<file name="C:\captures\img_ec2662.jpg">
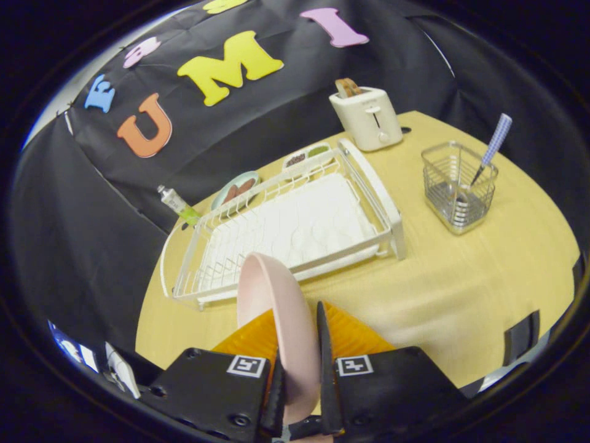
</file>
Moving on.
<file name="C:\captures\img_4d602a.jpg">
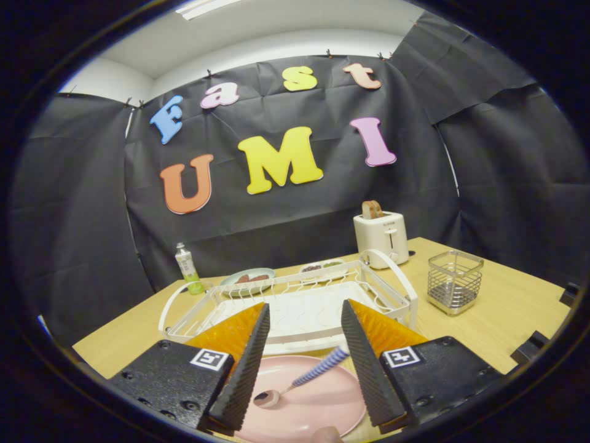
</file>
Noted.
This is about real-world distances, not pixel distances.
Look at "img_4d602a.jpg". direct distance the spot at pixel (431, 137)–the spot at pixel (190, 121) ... 129.7 cm.
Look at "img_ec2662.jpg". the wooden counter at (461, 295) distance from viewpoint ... 14.6 cm.
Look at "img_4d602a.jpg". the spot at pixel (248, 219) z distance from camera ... 87.2 cm.
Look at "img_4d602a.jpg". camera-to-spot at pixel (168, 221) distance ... 84.5 cm.
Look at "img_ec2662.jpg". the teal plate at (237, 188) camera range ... 67.4 cm.
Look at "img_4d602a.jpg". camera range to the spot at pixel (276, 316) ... 36.4 cm.
